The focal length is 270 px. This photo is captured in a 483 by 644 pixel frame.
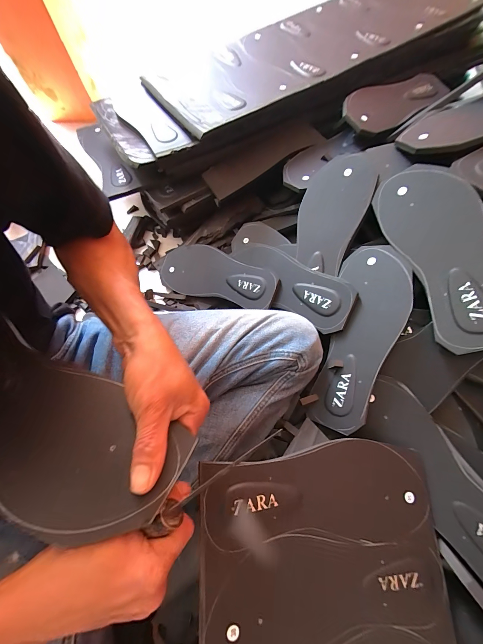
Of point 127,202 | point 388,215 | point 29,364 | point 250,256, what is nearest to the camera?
point 29,364

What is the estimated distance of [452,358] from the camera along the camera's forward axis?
13.11 inches

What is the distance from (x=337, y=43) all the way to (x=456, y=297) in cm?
57.7

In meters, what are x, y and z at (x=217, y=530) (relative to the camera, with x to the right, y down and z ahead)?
(-0.022, 0.195, 0.253)

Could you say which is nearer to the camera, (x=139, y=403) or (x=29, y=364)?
(x=139, y=403)

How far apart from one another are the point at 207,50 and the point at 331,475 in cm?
75.5

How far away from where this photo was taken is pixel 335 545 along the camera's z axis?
27.6cm

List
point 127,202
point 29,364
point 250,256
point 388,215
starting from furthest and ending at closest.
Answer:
point 127,202
point 250,256
point 388,215
point 29,364

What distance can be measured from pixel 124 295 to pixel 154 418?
0.120m

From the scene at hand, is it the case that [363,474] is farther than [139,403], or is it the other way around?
[363,474]

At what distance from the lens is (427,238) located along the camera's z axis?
1.131 feet

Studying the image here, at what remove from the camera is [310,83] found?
492mm

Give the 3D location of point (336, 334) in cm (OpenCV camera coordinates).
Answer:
(13.6, 1.7, 38.6)

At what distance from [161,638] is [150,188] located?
683mm

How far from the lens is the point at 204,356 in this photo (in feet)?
1.174

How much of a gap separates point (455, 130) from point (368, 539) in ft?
1.723

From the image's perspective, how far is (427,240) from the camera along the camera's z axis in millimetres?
344

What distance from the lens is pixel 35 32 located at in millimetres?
653

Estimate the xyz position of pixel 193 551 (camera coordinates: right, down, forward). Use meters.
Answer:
(-0.056, 0.268, 0.316)

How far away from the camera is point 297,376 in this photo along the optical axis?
36.0cm

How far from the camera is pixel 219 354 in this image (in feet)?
1.155

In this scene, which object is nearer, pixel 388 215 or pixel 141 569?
pixel 141 569
